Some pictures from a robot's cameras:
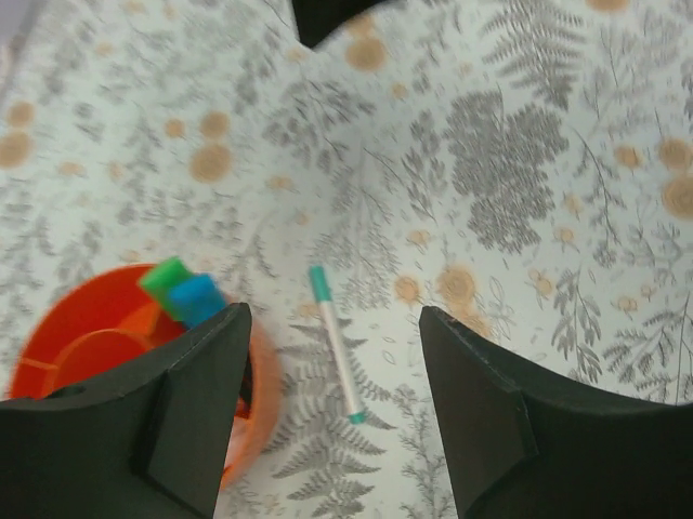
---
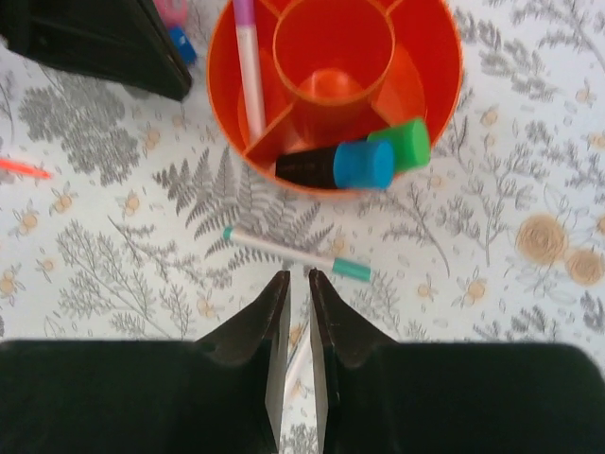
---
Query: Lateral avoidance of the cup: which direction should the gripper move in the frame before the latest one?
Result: right
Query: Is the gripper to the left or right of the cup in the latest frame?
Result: left
